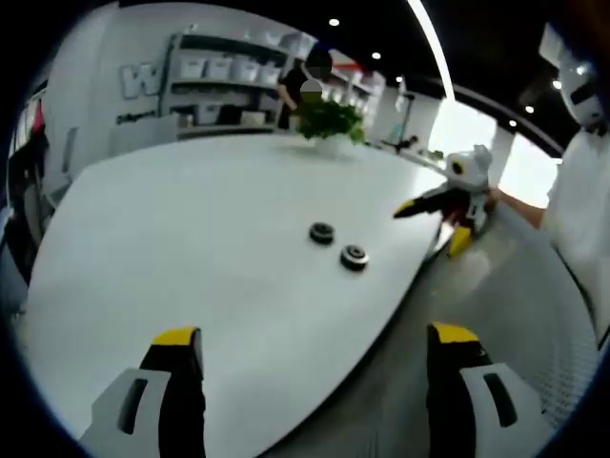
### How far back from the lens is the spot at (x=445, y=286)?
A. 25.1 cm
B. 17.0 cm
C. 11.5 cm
A

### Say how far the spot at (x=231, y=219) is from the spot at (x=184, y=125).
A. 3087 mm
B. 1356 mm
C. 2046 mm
C

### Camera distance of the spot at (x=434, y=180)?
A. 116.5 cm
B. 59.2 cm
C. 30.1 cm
A

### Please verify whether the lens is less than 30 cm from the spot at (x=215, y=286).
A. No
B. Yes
B

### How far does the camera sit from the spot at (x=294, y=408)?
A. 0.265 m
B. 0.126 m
B

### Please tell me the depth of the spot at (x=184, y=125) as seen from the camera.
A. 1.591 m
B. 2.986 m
A

